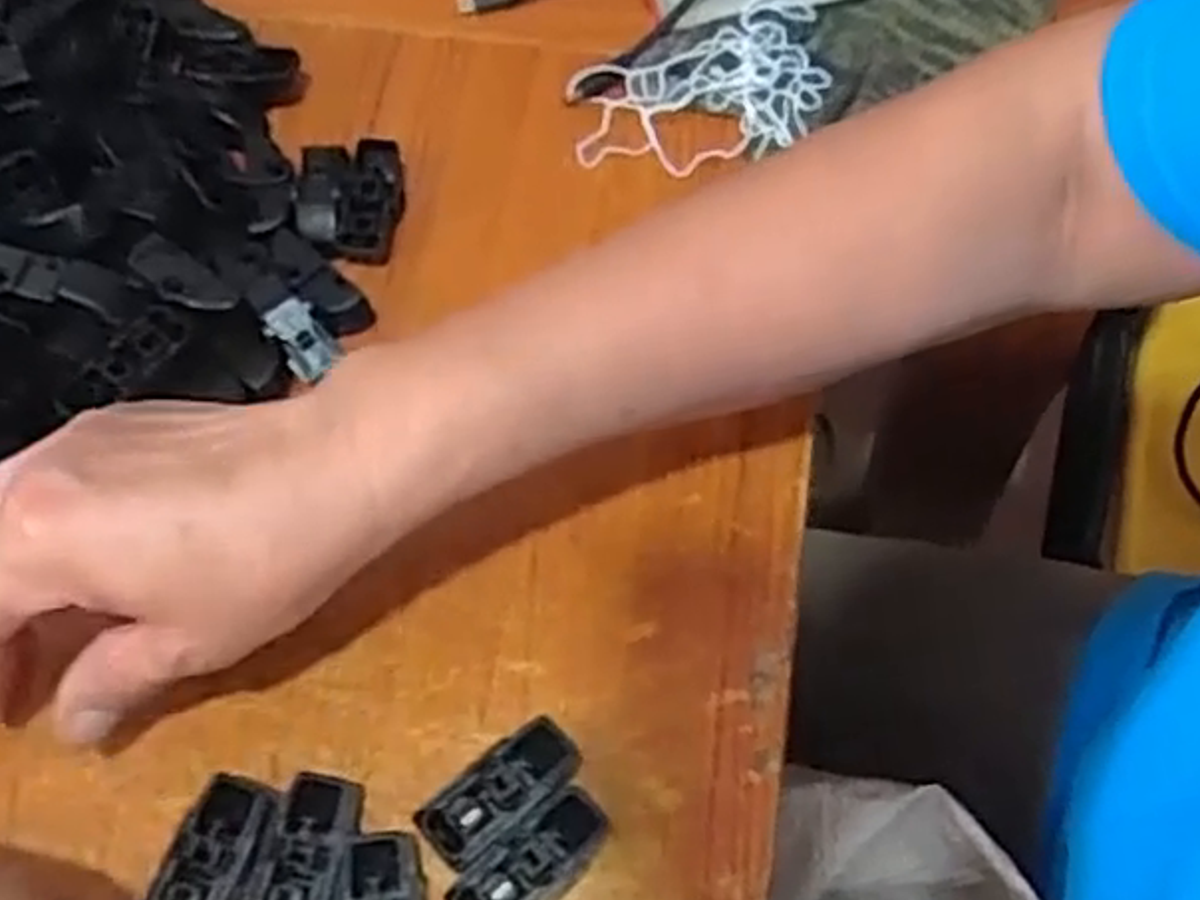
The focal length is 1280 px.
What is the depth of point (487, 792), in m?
0.38
